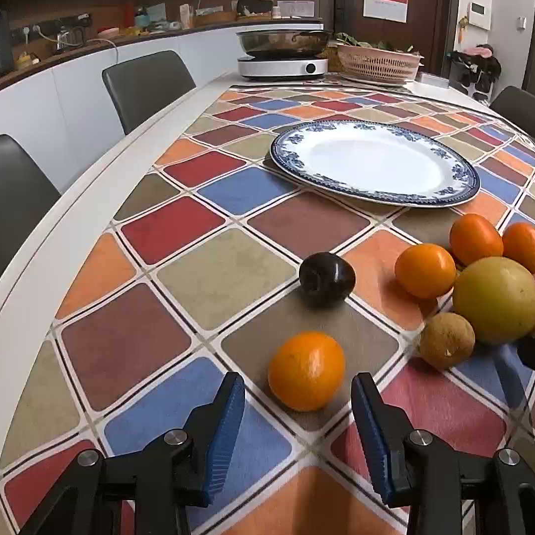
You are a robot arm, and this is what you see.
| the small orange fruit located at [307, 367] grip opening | 2.9 cm |
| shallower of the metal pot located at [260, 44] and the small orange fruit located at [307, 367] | the small orange fruit |
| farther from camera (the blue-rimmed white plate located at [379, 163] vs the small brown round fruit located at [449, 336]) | the blue-rimmed white plate |
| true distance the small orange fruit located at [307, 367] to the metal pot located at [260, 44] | 82.5 cm |
